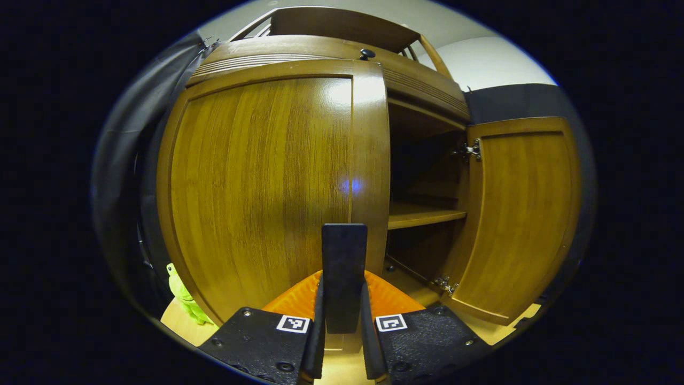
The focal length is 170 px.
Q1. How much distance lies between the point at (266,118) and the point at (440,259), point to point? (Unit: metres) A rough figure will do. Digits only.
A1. 0.50

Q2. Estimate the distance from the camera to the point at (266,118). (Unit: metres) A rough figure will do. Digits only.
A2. 0.13

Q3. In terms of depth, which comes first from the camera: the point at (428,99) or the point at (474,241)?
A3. point at (428,99)

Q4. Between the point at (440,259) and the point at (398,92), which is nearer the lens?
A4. point at (398,92)

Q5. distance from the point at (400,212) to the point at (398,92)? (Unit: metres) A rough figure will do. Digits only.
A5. 0.26

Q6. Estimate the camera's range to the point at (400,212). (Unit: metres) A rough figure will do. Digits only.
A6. 0.34

